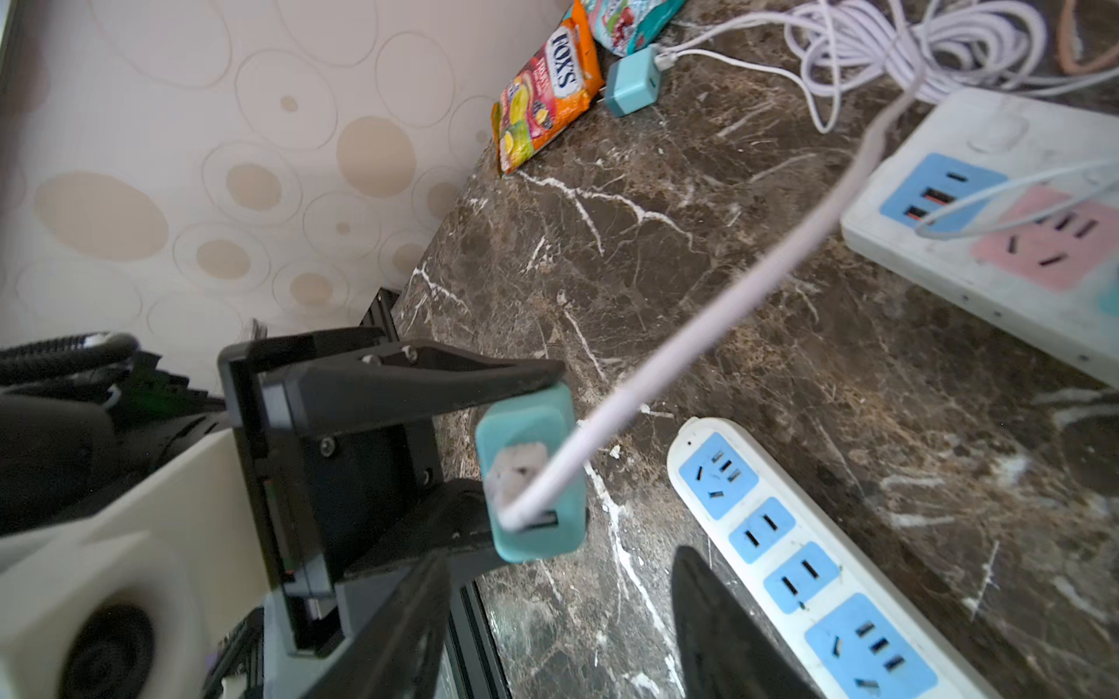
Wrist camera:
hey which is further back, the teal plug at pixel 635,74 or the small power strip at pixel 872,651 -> the teal plug
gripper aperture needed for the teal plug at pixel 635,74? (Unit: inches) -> 2.0 inches
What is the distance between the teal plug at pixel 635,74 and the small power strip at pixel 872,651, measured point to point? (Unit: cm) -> 40.2 centimetres
